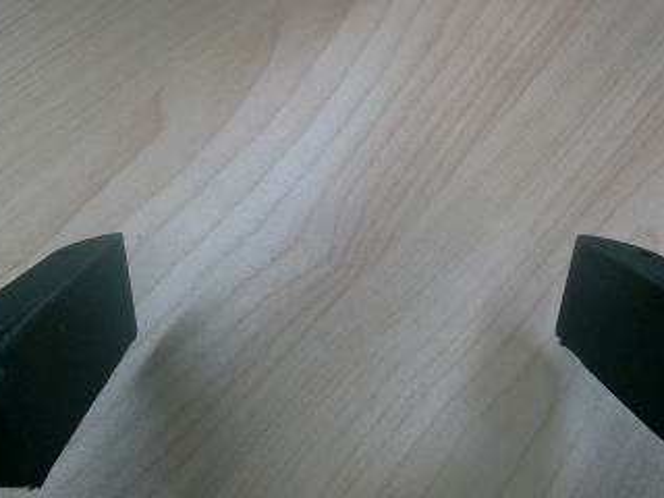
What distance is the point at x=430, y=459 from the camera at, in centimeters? 10 cm.
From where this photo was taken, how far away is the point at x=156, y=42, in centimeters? 14 cm.
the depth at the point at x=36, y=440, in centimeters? 6 cm.
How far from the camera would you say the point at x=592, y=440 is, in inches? 4 in.
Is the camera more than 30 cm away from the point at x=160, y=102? No.
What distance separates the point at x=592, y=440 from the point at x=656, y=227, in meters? 0.06 m.
